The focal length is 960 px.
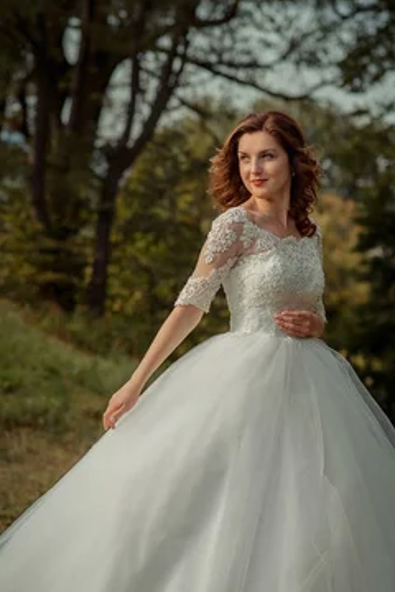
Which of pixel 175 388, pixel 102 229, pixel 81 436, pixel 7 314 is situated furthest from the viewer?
pixel 102 229

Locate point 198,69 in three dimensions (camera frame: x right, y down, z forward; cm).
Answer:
(1, -401, 1732)

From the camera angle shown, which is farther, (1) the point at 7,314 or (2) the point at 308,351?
(1) the point at 7,314

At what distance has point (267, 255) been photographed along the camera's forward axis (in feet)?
12.5

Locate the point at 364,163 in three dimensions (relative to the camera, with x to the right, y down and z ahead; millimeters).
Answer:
(2057, -1628, 12000)

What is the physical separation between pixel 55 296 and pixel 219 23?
5.37 meters

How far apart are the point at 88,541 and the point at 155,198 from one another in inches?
569

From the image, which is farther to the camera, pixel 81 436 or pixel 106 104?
pixel 106 104

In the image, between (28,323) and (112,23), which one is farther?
(112,23)

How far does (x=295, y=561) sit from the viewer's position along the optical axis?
3.17m

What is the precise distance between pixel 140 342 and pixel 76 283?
2.26 metres

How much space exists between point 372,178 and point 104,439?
353 inches

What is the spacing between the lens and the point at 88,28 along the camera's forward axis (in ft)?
50.6

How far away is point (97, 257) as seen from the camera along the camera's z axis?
52.1 ft

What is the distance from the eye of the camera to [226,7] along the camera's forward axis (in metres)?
16.4

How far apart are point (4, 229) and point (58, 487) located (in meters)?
15.3

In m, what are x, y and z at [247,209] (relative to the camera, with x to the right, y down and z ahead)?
(0.20, -0.35, 3.95)

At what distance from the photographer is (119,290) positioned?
19.1 meters

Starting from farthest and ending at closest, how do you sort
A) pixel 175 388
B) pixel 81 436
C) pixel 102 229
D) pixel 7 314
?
pixel 102 229, pixel 7 314, pixel 81 436, pixel 175 388

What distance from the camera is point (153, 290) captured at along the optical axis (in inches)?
714

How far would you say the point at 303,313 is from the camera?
12.3 ft

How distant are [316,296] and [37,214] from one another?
487 inches

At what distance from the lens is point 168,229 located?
682 inches
